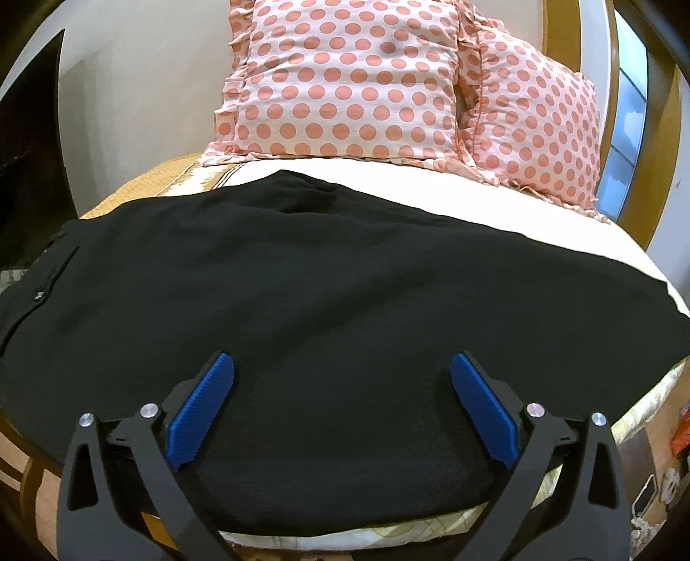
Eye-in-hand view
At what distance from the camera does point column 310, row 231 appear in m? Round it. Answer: 0.18
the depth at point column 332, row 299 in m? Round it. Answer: 0.14
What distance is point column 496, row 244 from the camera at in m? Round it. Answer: 0.17
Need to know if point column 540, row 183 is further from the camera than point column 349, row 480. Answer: Yes.
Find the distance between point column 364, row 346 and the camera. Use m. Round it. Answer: 0.12
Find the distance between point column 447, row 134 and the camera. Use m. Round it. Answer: 0.41
